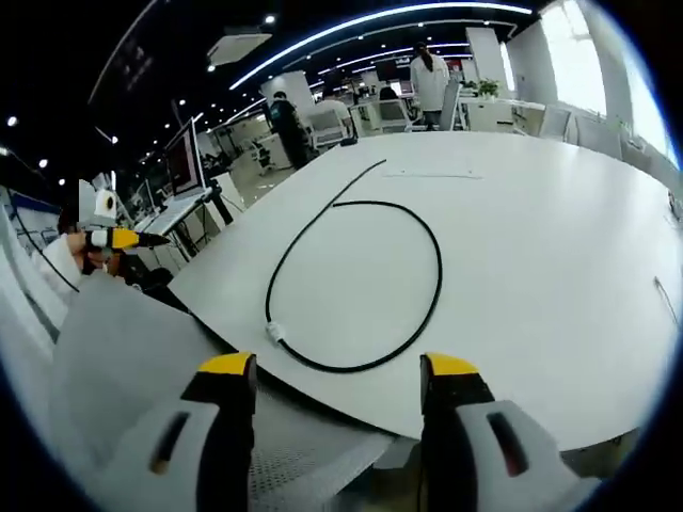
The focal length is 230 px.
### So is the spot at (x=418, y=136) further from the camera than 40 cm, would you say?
yes

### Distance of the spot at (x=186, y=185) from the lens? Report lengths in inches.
24.4 in

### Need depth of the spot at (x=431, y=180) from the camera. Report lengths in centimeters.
51.7 cm

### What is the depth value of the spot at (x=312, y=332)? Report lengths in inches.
11.3 in

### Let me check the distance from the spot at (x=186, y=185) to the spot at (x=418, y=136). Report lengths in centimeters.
101.0 cm

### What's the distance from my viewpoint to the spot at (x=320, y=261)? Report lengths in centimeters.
39.6 cm

